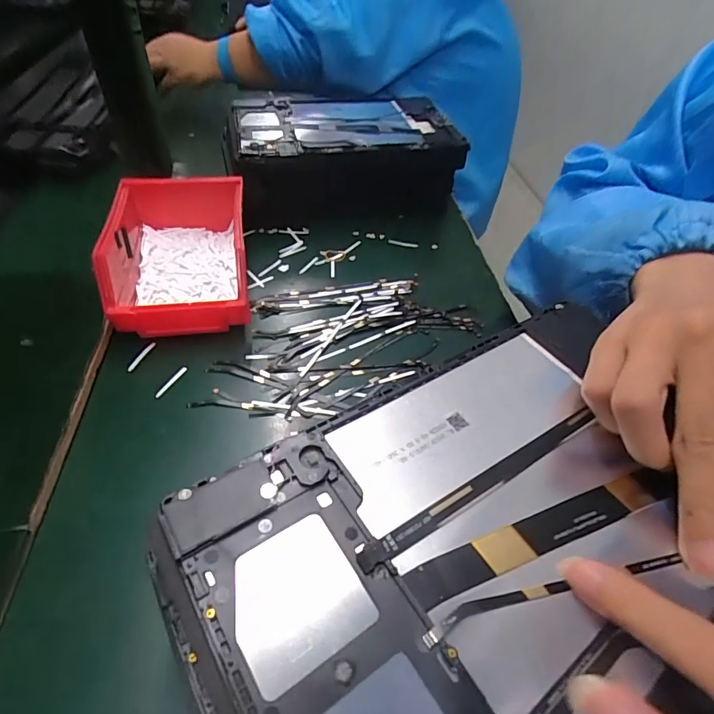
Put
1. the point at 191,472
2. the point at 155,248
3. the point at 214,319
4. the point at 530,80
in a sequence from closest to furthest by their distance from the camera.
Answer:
the point at 191,472
the point at 214,319
the point at 155,248
the point at 530,80

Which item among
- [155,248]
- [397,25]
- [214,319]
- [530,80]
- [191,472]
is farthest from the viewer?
[530,80]

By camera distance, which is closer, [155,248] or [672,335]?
[672,335]

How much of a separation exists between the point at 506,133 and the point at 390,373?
0.704 metres

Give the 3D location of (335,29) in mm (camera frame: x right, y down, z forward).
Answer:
(-30, -453, 618)

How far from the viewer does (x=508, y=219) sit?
3.406 feet

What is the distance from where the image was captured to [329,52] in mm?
648

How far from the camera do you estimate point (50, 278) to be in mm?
403

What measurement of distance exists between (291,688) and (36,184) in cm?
62.0

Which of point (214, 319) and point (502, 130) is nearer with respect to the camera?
point (214, 319)

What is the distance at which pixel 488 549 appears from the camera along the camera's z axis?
16.3 cm

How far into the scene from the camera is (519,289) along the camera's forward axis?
1.212 feet

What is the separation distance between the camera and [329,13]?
1.948 ft

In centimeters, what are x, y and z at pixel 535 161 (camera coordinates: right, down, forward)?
(38.3, -41.9, 95.9)

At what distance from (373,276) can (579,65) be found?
76.9 centimetres

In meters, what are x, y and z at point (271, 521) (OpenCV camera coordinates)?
(-0.031, 0.059, 0.161)

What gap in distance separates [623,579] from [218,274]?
35.7 cm

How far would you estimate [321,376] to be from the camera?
1.150 feet

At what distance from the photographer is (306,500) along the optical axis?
0.168m

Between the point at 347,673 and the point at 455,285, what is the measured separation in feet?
1.204

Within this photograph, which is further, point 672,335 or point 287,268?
point 287,268

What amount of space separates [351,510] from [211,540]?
1.97 inches

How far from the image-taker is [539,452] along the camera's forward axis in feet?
0.638
